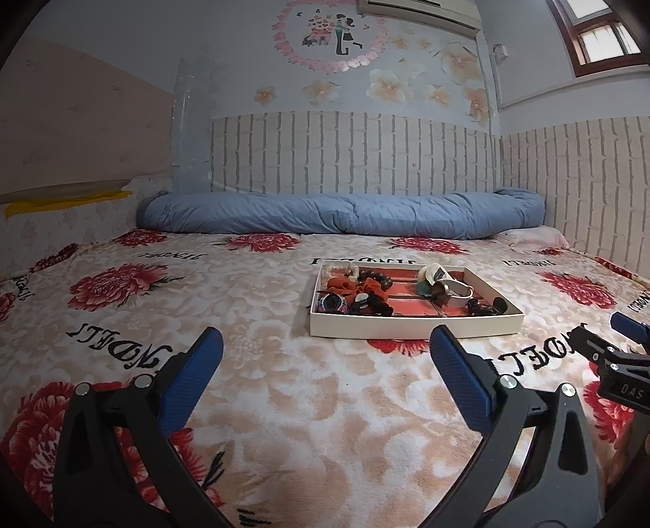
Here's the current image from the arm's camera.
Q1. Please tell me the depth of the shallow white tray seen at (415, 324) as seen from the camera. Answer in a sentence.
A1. Looking through the camera, the shallow white tray seen at (415, 324) is about 0.300 m away.

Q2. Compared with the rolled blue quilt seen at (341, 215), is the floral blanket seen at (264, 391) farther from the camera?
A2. no

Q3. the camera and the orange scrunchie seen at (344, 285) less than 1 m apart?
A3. yes

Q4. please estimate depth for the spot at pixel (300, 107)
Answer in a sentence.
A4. In camera coordinates, the spot at pixel (300, 107) has a depth of 1.214 m.

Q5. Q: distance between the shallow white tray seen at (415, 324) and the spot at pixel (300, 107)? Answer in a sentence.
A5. The distance separating the shallow white tray seen at (415, 324) and the spot at pixel (300, 107) is roughly 1.341 m.

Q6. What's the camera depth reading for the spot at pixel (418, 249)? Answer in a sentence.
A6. The camera sees the spot at pixel (418, 249) at a depth of 0.772 m.

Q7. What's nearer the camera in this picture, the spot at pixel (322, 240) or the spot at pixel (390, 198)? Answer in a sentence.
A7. Comparing how far the spot at pixel (322, 240) and the spot at pixel (390, 198) are from the camera, the nearer is the spot at pixel (322, 240).

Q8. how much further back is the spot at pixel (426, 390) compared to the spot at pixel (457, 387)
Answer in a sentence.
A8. Seen from the camera, the spot at pixel (426, 390) lies further off than the spot at pixel (457, 387) by about 0.139 m.

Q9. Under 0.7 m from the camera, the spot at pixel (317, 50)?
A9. no

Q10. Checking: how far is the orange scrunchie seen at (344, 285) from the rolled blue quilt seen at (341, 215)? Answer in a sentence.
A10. The rolled blue quilt seen at (341, 215) lies at a distance from the orange scrunchie seen at (344, 285) of about 0.593 m.

